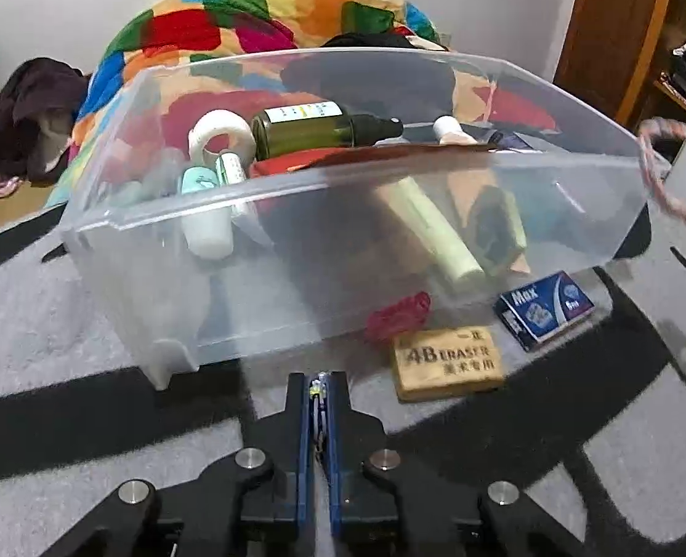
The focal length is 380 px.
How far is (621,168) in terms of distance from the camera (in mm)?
124

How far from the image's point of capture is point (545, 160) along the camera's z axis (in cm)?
10.9

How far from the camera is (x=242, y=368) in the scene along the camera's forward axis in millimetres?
132

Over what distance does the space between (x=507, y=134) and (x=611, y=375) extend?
175mm

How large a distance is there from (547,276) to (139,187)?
18.7 centimetres

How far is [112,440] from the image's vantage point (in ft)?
0.348

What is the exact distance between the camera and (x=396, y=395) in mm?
128

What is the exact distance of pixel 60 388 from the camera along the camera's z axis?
0.115m

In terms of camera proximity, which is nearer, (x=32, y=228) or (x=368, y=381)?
(x=368, y=381)

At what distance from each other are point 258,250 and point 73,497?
0.353 ft

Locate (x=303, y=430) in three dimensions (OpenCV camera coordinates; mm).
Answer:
(-10, 39, 91)

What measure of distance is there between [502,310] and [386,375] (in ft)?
0.201

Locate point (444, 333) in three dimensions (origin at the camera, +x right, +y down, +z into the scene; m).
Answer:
(0.038, 0.020, 0.136)

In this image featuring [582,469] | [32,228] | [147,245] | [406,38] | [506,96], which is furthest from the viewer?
[406,38]

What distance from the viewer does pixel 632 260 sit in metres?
0.196

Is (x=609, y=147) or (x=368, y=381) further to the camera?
(x=609, y=147)

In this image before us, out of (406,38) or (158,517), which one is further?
(406,38)

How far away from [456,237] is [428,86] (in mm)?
173

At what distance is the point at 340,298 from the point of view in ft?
0.412

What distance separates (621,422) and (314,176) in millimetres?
151

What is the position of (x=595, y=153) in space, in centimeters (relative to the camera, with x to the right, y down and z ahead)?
(15.6, -7.8, 18.7)

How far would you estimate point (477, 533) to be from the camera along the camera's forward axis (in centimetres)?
6.1

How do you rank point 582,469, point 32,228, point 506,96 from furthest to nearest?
point 506,96 > point 32,228 > point 582,469
